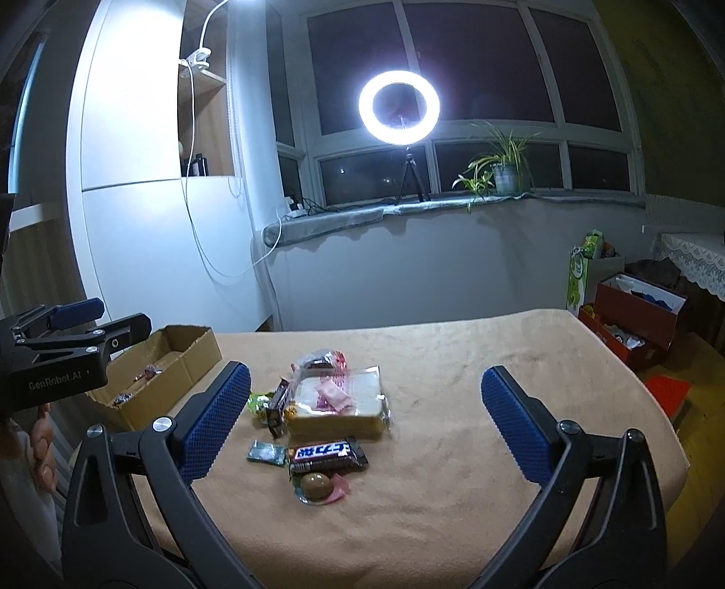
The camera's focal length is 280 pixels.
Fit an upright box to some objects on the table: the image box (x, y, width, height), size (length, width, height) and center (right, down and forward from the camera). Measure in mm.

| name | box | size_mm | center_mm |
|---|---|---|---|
| chocolate bar | [290, 438, 78, 37] | [71, 31, 27] | [-35, 158, 235] |

